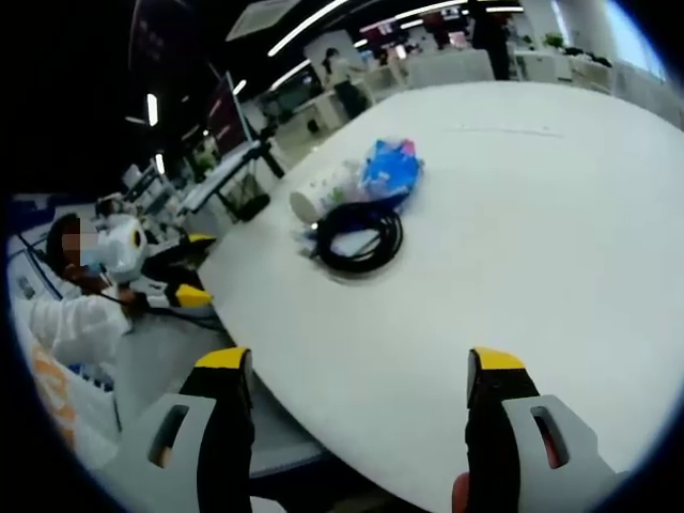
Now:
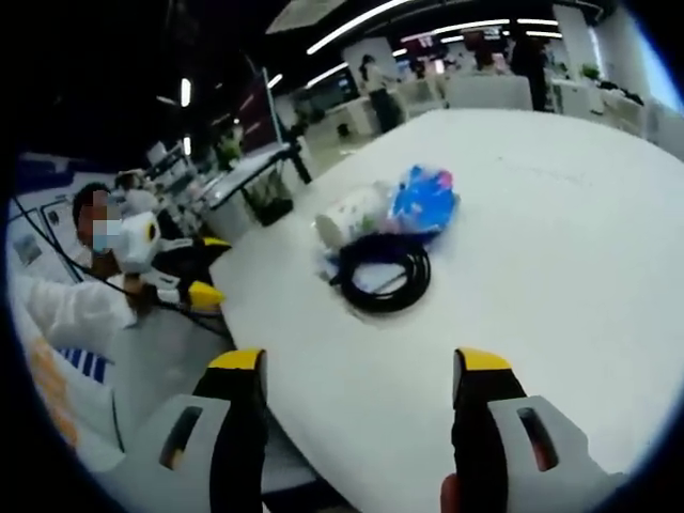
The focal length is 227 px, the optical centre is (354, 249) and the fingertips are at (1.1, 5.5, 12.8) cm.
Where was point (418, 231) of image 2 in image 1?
[386, 195]
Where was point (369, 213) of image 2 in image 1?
[338, 185]
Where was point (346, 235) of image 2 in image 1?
[319, 208]
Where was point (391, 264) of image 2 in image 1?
[366, 230]
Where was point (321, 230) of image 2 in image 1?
[295, 208]
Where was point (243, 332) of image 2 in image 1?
[235, 326]
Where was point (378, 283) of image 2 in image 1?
[355, 249]
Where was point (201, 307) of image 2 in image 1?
[190, 308]
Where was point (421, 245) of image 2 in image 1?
[392, 209]
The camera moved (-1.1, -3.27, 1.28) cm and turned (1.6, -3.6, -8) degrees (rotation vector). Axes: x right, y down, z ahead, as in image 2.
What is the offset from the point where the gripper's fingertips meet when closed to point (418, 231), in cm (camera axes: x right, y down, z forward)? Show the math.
Same point in image 1: (386, 195)
Lens distortion: small
Without the rotation = (386, 195) rotated by (-1.6, 3.6, 8) degrees = (407, 207)
Disparity in y = 207 - 231 = -24 px
Pixels from centre = 207 - 249 = -42 px
Depth = (focal length · move down - pixels from centre · move ahead) / disparity = (227 · (-3.27) - (-42) · 1.28) / (-24) = (-742.29 - (-53.76)) / (-24) = -688.53 / (-24) = 28.7 cm
Right of the camera ≈ 8.3 cm
Down from the camera ≈ -2.4 cm
From the fingertips = (right, down, depth) - fingertips = (8.3, -2.4, 28.7) - (1.1, 5.5, 12.8) = (7.2, -7.9, 15.9) cm
Between the fingers? no
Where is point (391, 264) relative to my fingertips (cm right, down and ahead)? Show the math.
Same point in image 1: (366, 230)
Lens distortion: small
Without the rotation = (366, 230) rotated by (-1.6, 3.6, 8) degrees = (382, 239)
Disparity in y = 239 - 264 = -25 px
Pixels from centre = 239 - 249 = -10 px
Depth = (focal length · move down - pixels from centre · move ahead) / disparity = (227 · (-3.27) - (-10) · 1.28) / (-25) = (-742.29 - (-12.8)) / (-25) = -729.49 / (-25) = 29.2 cm
Right of the camera = (x - centre x) · depth / focal length = (391 - 354) · 29.2 / 227 = 4.8 cm
Down from the camera = (y - centre y) · depth / focal length = (264 - 249) · 29.2 / 227 = 1.9 cm
From the fingertips = (right, down, depth) - fingertips = (4.8, 1.9, 29.2) - (1.1, 5.5, 12.8) = (3.7, -3.6, 16.4) cm
Between the fingers? no
